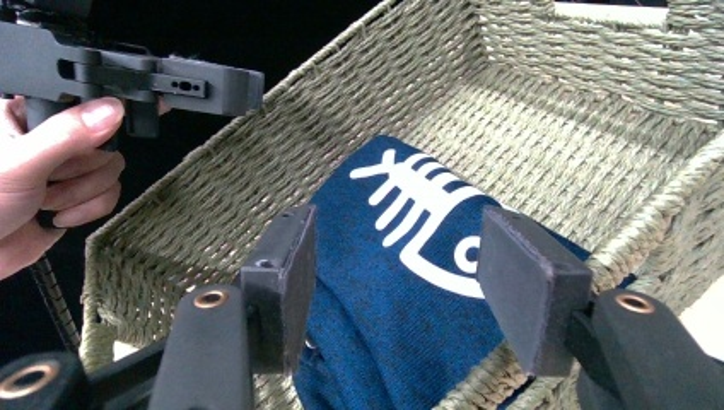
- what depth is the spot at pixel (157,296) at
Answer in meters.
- 0.292 m
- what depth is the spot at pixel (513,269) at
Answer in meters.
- 0.082 m
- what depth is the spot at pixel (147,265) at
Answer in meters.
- 0.301 m
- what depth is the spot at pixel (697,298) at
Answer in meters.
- 0.192 m
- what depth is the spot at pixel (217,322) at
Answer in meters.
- 0.064 m
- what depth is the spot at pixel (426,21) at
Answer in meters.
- 0.329 m
